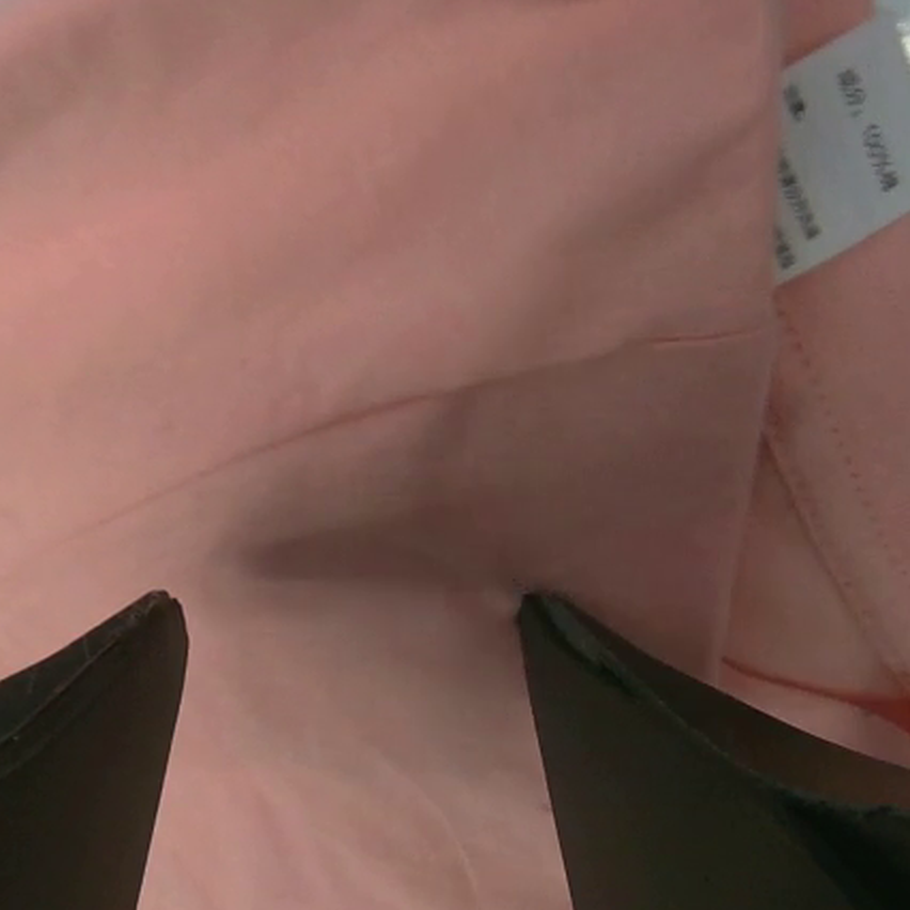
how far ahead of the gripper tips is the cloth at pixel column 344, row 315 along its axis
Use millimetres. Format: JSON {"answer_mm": 33}
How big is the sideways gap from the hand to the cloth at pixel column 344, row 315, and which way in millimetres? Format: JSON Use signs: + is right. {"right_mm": -1}
